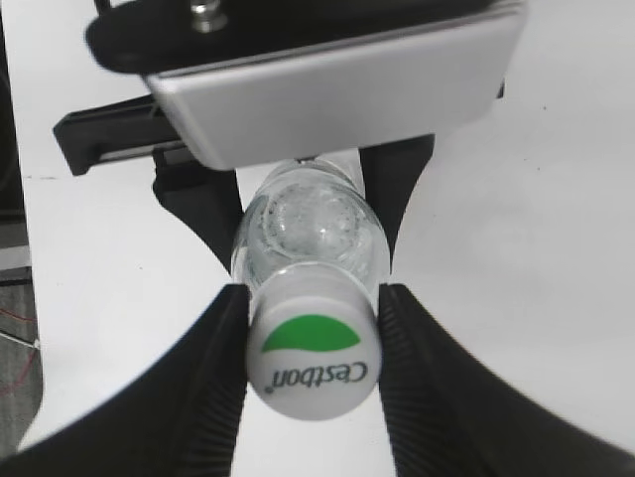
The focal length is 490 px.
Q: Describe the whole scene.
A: A clear plastic bottle with a white cap, printed with a green shape and the upside-down word "Cestbon", points toward the camera between black gripper fingers. A black and pale grey gripper part crosses the top of the view. Behind it is a plain whitish surface, with a dark area and some thin wires at the left edge.
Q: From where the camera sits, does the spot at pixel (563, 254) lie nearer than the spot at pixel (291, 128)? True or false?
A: False
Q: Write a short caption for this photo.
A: Bottle between black gripper fingers
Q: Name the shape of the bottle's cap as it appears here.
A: Round
